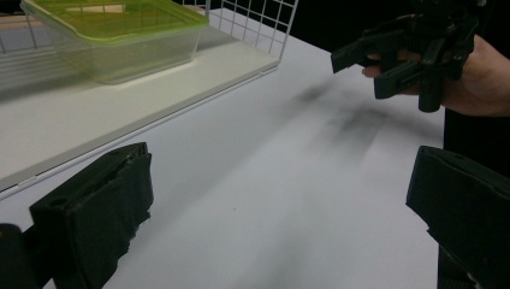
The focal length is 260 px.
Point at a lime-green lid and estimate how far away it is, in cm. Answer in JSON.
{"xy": [111, 22], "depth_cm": 31.1}
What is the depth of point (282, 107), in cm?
32.2
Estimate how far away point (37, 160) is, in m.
0.168
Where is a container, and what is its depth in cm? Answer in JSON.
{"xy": [123, 39], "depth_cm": 21.9}
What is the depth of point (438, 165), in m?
0.078
